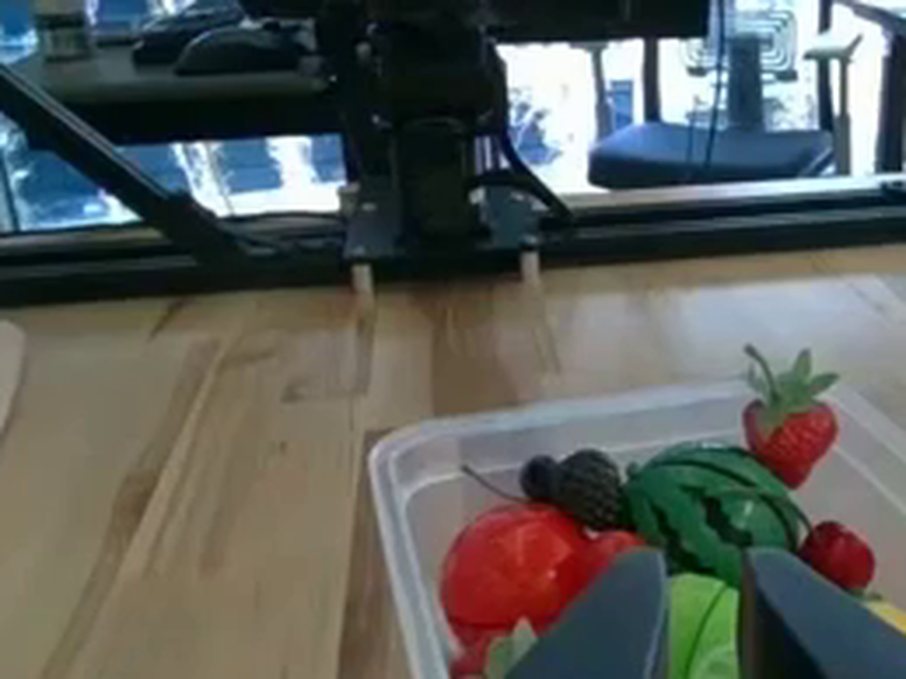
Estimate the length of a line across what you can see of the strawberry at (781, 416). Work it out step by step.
Real size ≈ 3.1 cm
Edges: (747, 415), (834, 419)
Apparent size = √((834 − 747)² + (419 − 415)²) = 87 px
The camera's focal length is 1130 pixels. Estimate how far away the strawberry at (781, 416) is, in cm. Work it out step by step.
Distance from the camera = focal length × real size ÷ apparent size = 1130 × 3.1 ÷ 87 = 40.3 cm
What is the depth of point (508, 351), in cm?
67.6
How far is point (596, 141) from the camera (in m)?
2.581
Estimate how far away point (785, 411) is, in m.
0.403
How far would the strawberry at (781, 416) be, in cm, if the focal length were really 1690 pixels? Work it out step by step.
Distance from the camera = focal length × real size ÷ apparent size = 1690 × 3.1 ÷ 87 = 60.2 cm
